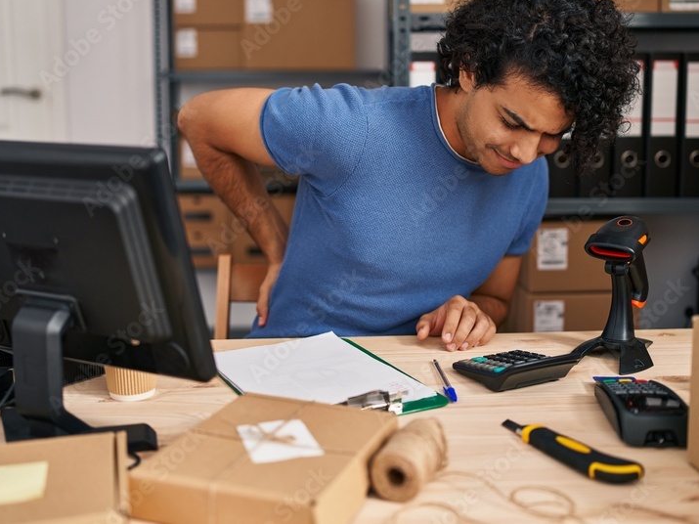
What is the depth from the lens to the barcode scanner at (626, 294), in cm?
112.4
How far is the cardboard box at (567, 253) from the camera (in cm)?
216.2
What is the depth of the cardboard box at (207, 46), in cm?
286.5
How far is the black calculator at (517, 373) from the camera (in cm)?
101.1
